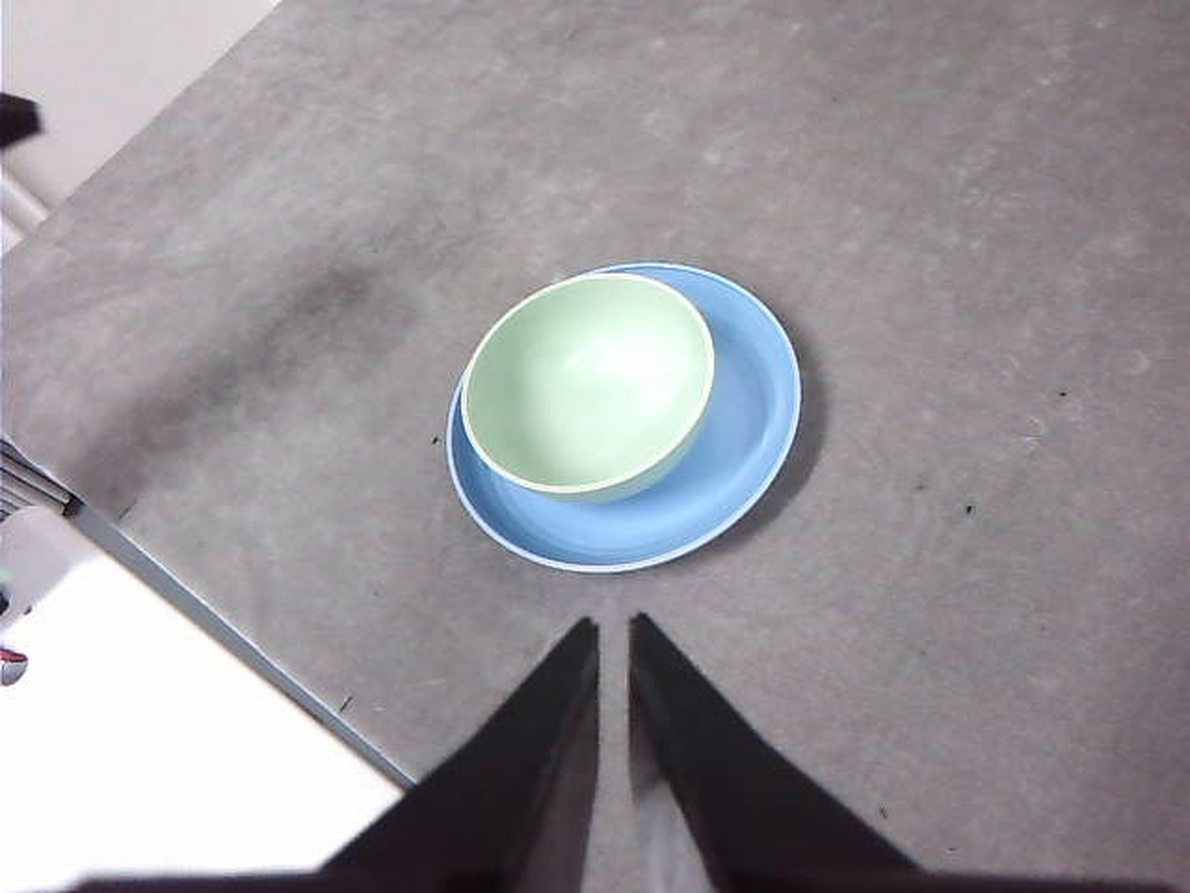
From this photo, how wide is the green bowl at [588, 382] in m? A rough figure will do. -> 0.13
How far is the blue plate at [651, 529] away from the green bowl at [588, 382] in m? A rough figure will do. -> 0.10
